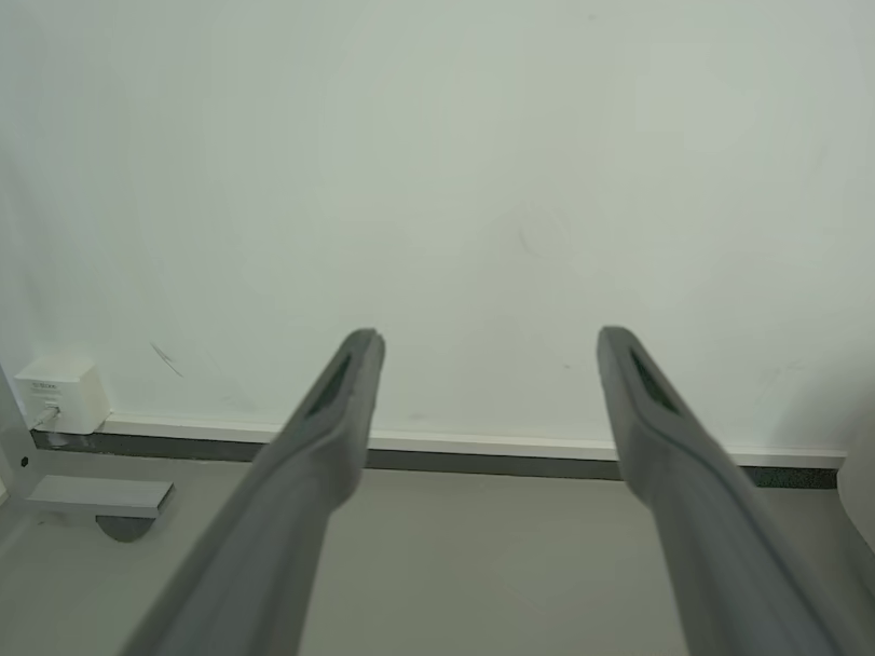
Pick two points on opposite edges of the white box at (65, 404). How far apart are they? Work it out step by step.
True span: about 10.9 cm
Endpoints: (52, 356), (73, 433)
Span in the image = sqrt((73 - 52)^2 + (433 - 356)^2) = 80 px
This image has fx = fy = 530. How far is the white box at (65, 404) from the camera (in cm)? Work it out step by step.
Depth = focal length * true span / span in the image = 530 * 10.9 / 80 = 72.2 cm
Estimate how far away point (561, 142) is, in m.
0.578
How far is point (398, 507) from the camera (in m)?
0.732
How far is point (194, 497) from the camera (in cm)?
71.8
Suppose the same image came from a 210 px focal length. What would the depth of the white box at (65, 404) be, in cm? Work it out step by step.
Depth = focal length * true span / span in the image = 210 * 10.9 / 80 = 28.6 cm
